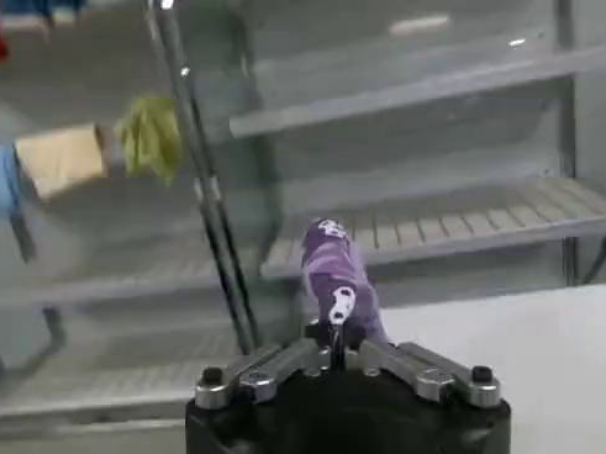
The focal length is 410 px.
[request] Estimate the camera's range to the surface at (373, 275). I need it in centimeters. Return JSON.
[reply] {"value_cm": 138.6}
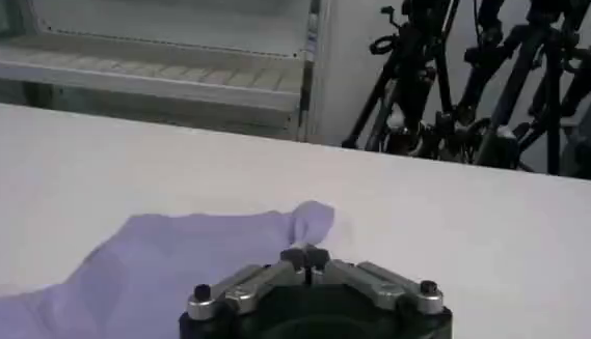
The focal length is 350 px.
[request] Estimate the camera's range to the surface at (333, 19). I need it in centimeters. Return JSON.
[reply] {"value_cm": 106.7}
